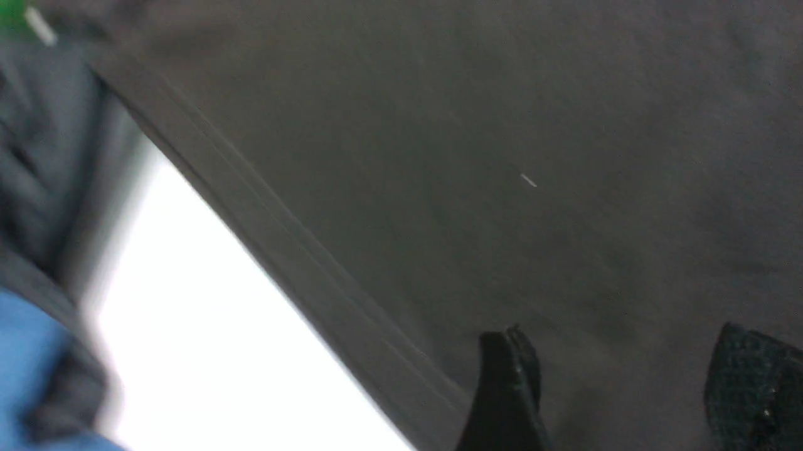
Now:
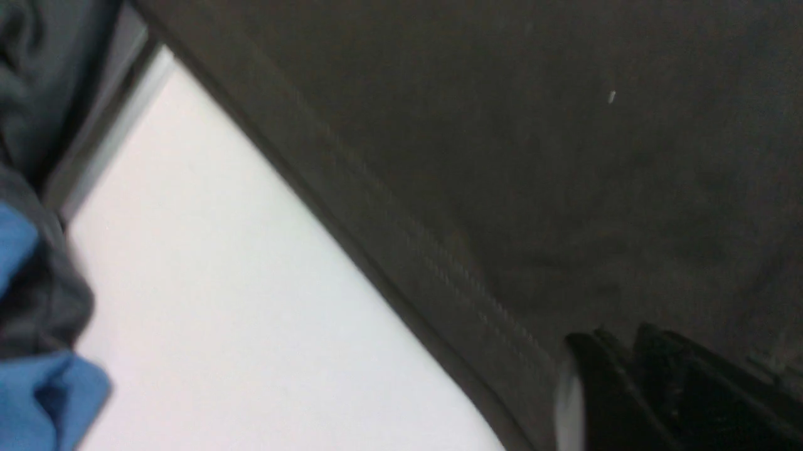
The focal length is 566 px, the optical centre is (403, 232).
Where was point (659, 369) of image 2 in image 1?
on the gripper
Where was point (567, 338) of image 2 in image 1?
on the gripper
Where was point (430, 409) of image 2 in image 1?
out of view
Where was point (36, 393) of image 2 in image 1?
out of view
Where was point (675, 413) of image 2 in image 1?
on the gripper
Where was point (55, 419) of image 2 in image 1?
out of view
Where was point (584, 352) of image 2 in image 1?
on the gripper
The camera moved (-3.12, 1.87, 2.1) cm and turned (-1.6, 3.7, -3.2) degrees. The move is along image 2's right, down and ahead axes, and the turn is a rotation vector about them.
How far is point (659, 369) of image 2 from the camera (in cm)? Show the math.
Match in image 1: it moves with the camera, so can't triangulate
Estimated depth ≈ 10.3 cm
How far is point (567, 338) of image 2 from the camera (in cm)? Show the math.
Match in image 1: it moves with the camera, so can't triangulate
Estimated depth ≈ 11.5 cm
